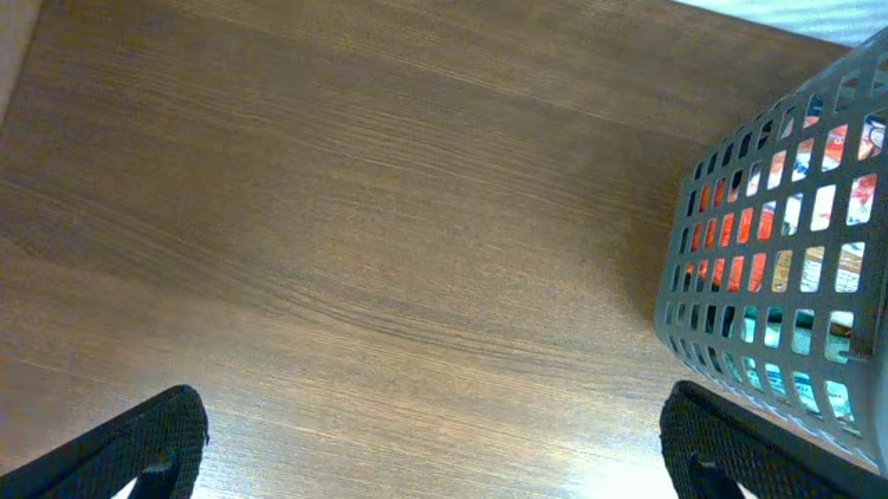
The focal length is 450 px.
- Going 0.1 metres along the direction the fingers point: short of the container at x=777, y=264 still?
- Yes.
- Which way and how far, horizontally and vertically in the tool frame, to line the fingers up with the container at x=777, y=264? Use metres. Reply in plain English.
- In the end effector's frame, pointing the fingers straight at the container at x=777, y=264 calls for a shift of 0.20 metres to the right and 0.05 metres down.
